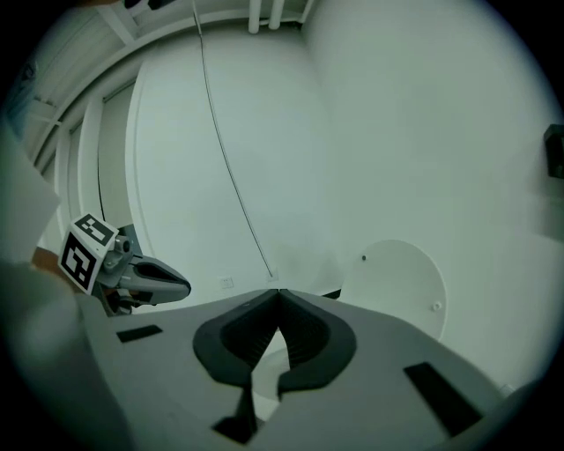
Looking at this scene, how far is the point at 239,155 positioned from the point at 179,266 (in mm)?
874

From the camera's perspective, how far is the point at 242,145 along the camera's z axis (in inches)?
29.16

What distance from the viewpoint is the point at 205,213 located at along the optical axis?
77.4cm

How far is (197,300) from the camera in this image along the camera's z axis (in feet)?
2.84

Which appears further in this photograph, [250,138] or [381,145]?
[250,138]

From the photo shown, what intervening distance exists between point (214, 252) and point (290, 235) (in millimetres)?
528

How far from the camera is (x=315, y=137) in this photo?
0.81m

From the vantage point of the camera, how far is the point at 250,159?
30.18 inches

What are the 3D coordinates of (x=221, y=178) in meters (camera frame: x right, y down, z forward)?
(-0.373, -0.281, 0.755)

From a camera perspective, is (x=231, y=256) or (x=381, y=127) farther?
(x=231, y=256)

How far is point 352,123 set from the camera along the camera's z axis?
616mm

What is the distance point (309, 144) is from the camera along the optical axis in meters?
0.81

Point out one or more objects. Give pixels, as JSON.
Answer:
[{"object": "lid", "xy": [394, 284]}]

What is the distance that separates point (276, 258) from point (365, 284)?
0.63m

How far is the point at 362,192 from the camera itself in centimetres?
70.6

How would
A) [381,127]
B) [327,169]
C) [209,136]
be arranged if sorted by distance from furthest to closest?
[327,169] > [209,136] > [381,127]

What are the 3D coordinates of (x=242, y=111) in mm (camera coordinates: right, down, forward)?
(-257, -733, 695)

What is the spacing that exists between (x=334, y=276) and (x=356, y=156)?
36.39 inches
